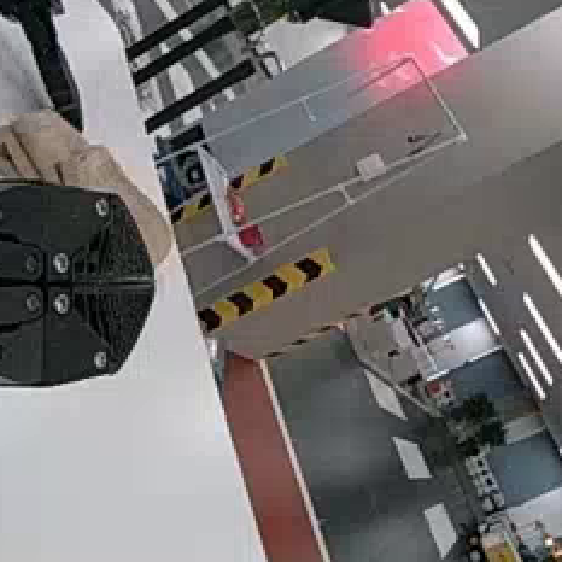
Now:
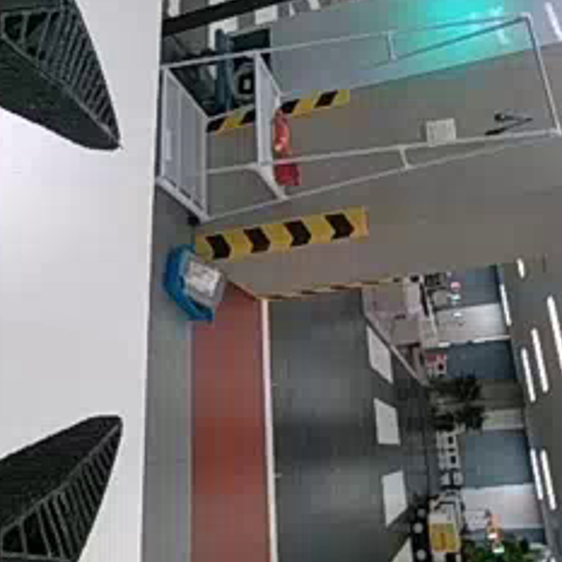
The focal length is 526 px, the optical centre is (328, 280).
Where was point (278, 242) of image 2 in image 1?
[260, 298]
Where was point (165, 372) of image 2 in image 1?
hidden
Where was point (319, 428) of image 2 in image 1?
[347, 472]
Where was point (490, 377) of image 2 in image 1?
[498, 390]
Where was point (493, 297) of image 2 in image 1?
[475, 314]
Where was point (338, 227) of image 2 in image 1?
[309, 270]
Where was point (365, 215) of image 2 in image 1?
[328, 253]
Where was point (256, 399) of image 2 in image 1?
[280, 453]
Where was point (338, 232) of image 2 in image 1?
[310, 275]
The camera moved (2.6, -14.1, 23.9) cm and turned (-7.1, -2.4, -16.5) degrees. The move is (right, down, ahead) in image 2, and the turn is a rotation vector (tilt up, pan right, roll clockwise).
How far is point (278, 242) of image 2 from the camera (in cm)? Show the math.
In image 1: (260, 298)
Lens distortion: small
With the camera's turn undone = (260, 298) rotated by (7.1, 2.4, 16.5) degrees = (289, 217)
Parallax in y = 217 - 242 = -25 px
Pixels from centre = 217 - 280 = -63 px
Depth = (focal length * move down - pixels from centre * move ahead) / parallax = (526 * (-14.1) - (-63) * 23.9) / (-25) = (-7416.6 - (-1505.7)) / (-25) = -5910.9 / (-25) = 236.4 cm
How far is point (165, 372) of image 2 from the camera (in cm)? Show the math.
In image 1: hidden, so can't triangulate
Depth by eye ≈ 207.3 cm
